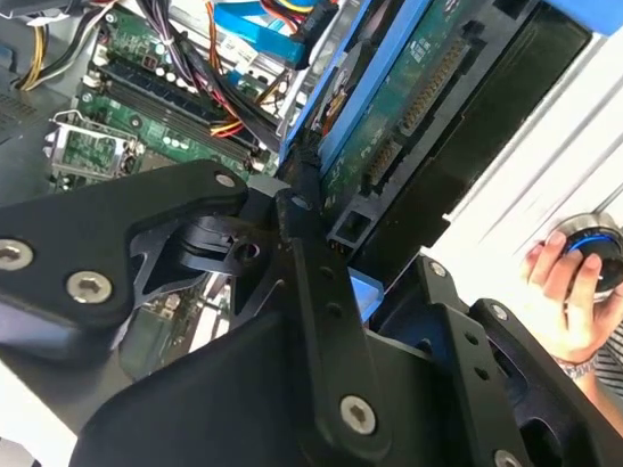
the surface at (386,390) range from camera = 7.9 centimetres
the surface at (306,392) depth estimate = 6.4 centimetres
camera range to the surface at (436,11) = 10.9 centimetres
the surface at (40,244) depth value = 6.7 centimetres
